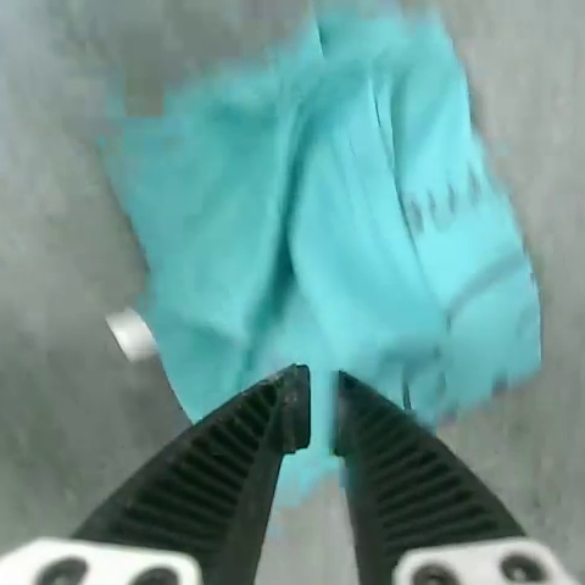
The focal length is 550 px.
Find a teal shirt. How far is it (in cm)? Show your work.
Position in the image: (315, 207)
Endpoints: (126, 354), (484, 157)
Span in pixels = √((484 − 126)² + (354 − 157)²) = 409 px
True span ≈ 16.6 cm
Distance = focal length × true span / span in pixels = 550 × 16.6 / 409 = 22.3 cm
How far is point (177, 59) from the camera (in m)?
0.210
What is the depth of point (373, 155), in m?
0.207
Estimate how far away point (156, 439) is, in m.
0.228
